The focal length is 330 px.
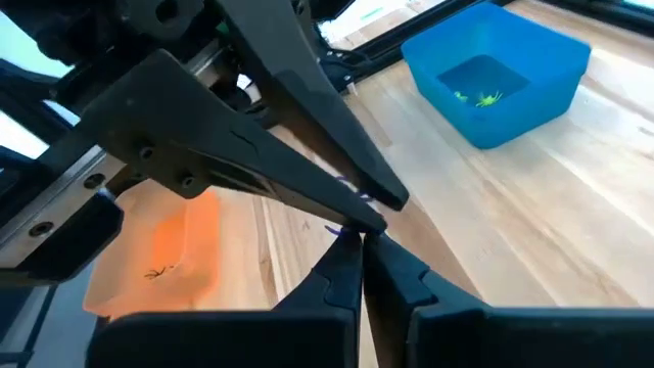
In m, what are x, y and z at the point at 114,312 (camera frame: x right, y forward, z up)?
(-0.236, 0.352, -0.138)

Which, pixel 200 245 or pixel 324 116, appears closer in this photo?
pixel 324 116

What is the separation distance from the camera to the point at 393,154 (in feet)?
1.35

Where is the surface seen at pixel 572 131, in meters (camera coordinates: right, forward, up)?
(0.244, 0.335, 0.053)

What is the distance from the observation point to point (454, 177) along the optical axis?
0.35 m

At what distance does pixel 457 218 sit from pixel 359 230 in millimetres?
252

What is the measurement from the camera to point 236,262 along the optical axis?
39.6cm

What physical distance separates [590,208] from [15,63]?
692 mm

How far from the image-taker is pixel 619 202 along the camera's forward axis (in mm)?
275

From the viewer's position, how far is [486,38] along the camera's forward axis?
446 mm

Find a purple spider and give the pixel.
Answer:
(336,232)

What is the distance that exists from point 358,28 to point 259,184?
0.65 metres

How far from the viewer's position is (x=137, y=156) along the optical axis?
9.2cm

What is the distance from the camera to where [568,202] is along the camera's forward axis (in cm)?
29.1

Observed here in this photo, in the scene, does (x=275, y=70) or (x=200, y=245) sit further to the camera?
(x=200, y=245)

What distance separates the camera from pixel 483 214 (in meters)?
0.32

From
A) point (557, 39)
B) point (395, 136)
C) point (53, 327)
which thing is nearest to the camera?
point (557, 39)

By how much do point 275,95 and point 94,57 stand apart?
53 millimetres
